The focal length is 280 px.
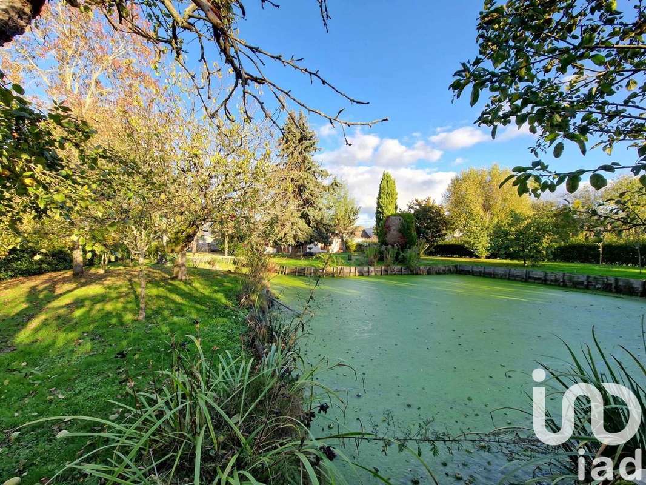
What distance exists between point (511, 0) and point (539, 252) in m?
11.0

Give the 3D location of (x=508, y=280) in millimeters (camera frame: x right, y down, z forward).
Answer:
(5984, 1224, 9102)

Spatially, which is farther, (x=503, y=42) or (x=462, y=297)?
(x=462, y=297)

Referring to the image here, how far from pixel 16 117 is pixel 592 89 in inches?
112

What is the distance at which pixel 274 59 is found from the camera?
1.34 meters

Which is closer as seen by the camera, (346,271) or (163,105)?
(163,105)

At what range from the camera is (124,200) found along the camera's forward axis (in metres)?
3.25

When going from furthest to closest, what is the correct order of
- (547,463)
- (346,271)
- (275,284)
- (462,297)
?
(346,271)
(275,284)
(462,297)
(547,463)

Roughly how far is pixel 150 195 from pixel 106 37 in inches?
248

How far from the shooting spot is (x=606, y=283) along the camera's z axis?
23.1ft

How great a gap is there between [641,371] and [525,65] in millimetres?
3379

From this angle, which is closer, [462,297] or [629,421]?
[629,421]

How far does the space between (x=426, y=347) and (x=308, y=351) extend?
137 cm

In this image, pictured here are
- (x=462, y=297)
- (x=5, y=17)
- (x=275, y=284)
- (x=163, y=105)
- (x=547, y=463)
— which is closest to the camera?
(x=5, y=17)

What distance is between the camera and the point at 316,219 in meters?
14.8

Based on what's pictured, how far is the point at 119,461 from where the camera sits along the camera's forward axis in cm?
116

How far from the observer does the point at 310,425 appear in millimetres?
1656

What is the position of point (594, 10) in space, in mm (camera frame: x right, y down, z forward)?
(1296, -1111, 1346)

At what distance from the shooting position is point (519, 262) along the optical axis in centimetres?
1248

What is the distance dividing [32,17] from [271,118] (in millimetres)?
995

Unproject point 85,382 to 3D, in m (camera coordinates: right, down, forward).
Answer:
(-1.78, 1.04, 2.10)

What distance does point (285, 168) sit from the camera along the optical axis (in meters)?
6.23

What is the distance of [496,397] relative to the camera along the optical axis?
7.27 feet
